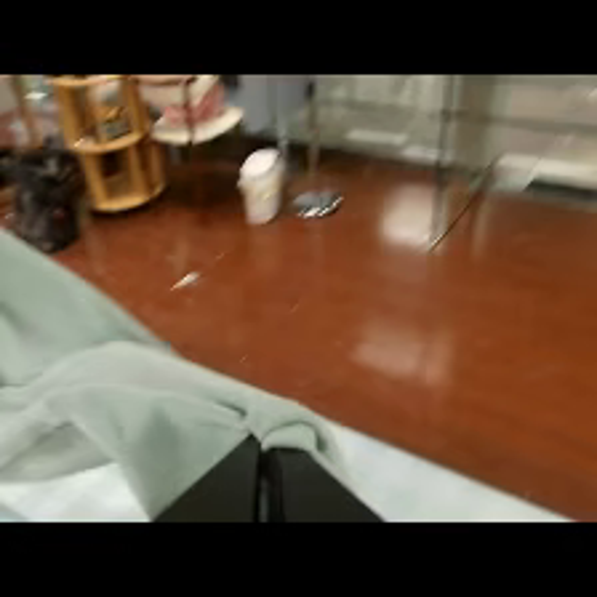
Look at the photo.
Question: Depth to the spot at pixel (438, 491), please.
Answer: 83.9cm

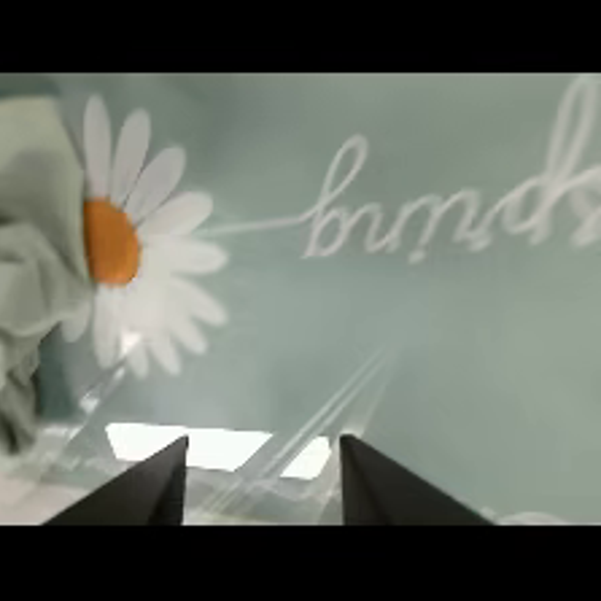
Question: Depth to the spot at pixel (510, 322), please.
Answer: 20.1cm

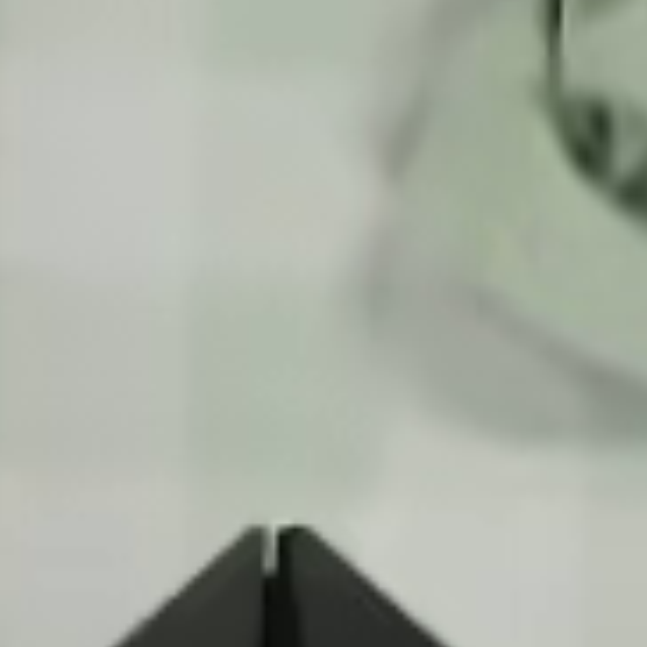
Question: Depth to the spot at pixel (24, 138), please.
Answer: 32.9cm

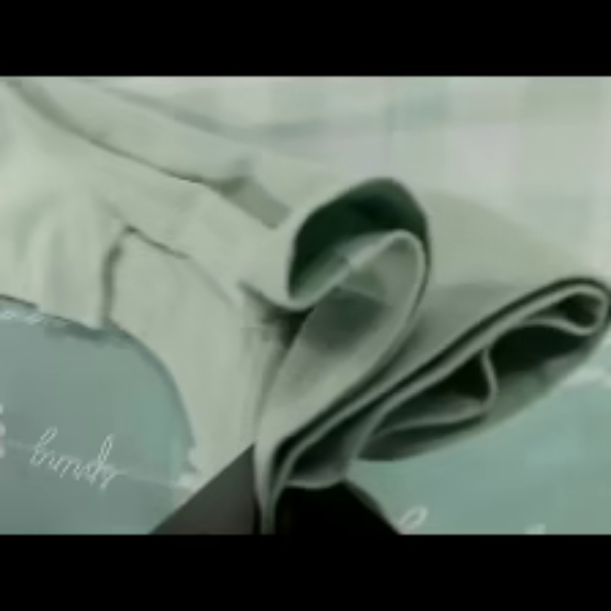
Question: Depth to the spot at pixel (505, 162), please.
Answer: 34.4cm

